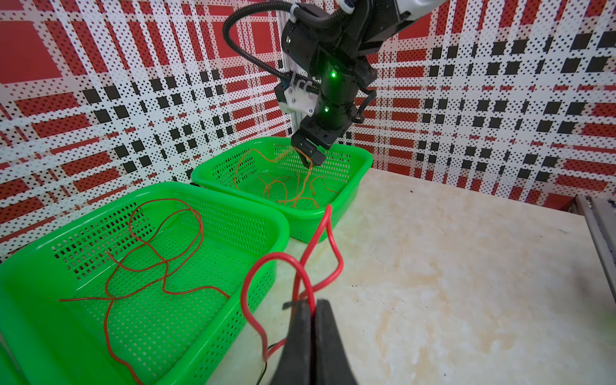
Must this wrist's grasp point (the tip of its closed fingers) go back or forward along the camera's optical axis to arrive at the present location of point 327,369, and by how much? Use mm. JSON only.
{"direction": "back", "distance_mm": 35}

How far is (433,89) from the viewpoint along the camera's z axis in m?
0.52

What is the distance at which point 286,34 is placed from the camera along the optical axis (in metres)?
0.30

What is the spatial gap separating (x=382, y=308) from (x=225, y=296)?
0.23m

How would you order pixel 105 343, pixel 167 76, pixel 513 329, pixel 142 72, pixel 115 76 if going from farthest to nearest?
pixel 167 76 → pixel 142 72 → pixel 115 76 → pixel 105 343 → pixel 513 329

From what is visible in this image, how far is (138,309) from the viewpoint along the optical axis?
329mm

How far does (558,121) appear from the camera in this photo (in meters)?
0.42

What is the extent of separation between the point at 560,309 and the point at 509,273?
0.193ft

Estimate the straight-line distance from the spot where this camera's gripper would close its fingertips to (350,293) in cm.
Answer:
25.6

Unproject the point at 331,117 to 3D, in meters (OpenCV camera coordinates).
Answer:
(0.031, -0.108, 0.343)

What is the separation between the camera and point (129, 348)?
0.939ft

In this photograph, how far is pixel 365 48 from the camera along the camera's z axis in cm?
25.4

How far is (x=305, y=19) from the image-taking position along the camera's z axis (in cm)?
27.6

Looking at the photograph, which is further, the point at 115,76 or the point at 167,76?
the point at 167,76

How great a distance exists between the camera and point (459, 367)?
0.794 ft

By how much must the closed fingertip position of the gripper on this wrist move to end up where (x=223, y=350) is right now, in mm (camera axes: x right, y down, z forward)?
(-106, 128, 164)

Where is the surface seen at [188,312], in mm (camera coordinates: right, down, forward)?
(-182, 168, 319)

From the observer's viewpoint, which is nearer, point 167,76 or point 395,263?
point 395,263

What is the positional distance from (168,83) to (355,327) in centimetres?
57.4

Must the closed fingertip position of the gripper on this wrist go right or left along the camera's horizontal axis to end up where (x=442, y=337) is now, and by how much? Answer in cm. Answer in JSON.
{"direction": "right", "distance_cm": 16.1}

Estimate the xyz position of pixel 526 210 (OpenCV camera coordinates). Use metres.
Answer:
(0.426, 0.039, 0.430)

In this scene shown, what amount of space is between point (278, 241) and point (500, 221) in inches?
16.62

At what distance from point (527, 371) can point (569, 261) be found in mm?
207

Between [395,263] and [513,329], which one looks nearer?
[513,329]

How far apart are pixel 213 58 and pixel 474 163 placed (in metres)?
0.69

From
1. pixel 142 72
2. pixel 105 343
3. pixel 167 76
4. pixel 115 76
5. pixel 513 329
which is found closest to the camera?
pixel 513 329

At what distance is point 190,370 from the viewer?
0.596ft
